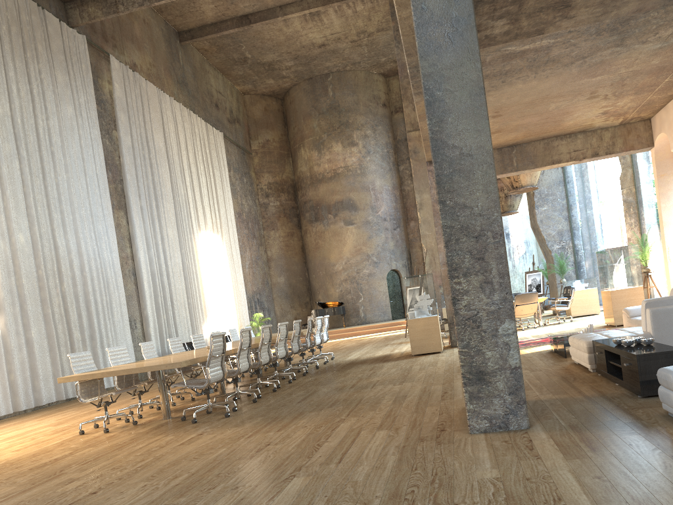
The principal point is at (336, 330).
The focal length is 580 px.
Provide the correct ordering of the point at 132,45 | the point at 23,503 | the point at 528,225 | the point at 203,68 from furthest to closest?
the point at 528,225, the point at 203,68, the point at 132,45, the point at 23,503

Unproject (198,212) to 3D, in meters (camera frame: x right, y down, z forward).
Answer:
(-4.63, -3.97, 19.44)

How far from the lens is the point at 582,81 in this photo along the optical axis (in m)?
8.33

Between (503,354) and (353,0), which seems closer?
(503,354)

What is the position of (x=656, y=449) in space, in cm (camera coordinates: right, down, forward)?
(189, 70, 340)

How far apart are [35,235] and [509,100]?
30.2ft

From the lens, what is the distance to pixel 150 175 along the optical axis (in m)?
16.5

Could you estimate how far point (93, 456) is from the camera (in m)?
5.67

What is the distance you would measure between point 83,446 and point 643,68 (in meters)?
8.84

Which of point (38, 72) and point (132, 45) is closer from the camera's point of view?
point (38, 72)

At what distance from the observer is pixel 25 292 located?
36.3 ft

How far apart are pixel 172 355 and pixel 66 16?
10.2m

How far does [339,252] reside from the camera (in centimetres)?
2595

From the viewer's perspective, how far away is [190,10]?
1904cm

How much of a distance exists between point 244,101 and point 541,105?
2022 cm

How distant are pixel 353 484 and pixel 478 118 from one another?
2.77 meters

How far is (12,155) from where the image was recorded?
11.3m

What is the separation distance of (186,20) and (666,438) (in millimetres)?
20755

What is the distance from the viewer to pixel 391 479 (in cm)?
355

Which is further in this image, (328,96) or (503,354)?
(328,96)

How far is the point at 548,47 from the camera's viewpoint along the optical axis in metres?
6.94

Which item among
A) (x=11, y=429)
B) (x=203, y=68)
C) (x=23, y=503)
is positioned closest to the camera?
(x=23, y=503)

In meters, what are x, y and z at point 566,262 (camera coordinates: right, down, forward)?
(6.95, -2.07, 17.48)
